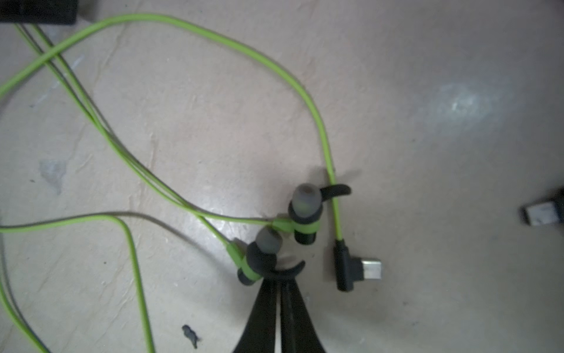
The gripper is lined up with the stubby black plug located at (353,269) once it moves 3.3 cm right and 1.2 cm up.
